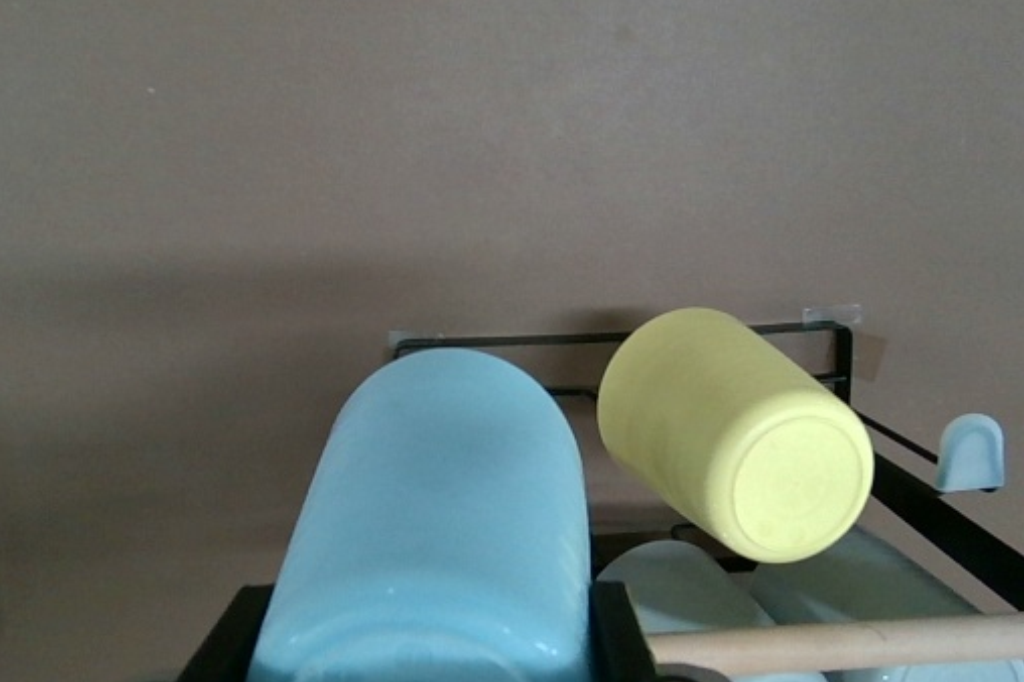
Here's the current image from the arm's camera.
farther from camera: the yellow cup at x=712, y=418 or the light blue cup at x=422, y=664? the yellow cup
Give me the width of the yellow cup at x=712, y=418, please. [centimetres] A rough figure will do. 6 cm
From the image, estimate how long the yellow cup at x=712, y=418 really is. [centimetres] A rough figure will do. 10 cm
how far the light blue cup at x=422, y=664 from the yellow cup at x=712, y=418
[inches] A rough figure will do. 6 in
